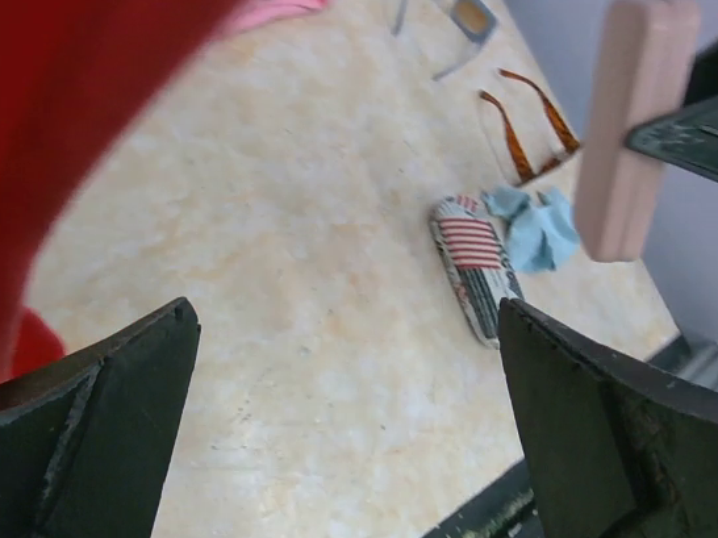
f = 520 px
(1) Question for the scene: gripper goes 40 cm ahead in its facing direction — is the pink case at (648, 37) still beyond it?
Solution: No.
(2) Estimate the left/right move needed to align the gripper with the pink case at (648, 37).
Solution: To be in line with the pink case at (648, 37), the fingertips should slide 15.9 cm to the right.
